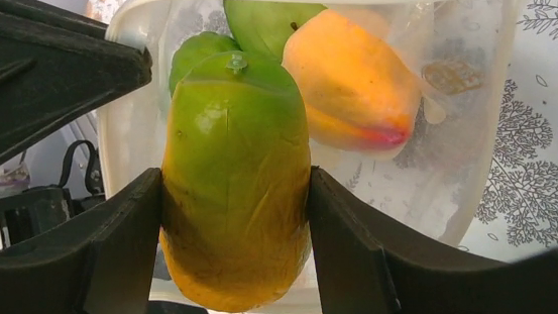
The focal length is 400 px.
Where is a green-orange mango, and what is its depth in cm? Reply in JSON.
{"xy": [235, 142], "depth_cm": 12.0}
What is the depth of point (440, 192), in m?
0.255
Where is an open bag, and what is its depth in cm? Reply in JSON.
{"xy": [462, 112], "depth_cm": 24.5}
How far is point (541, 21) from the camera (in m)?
0.218
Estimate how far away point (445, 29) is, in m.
0.251
